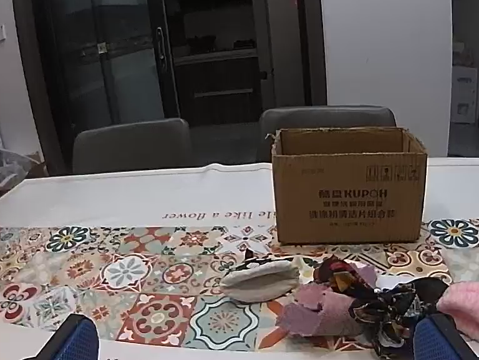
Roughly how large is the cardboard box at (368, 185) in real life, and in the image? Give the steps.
True span ~ 23.2 cm
Edges: (273, 187), (424, 184)
Span in the image = sqrt((424 - 273)**2 + (187 - 184)**2) = 151 px
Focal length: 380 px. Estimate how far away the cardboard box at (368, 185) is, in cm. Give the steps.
Distance = focal length * true span / span in the image = 380 * 23.2 / 151 = 58.4 cm
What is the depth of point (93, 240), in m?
0.699
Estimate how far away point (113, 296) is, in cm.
54.7
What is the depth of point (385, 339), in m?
0.387
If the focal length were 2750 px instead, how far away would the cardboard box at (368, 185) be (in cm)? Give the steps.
Distance = focal length * true span / span in the image = 2750 * 23.2 / 151 = 422.5 cm
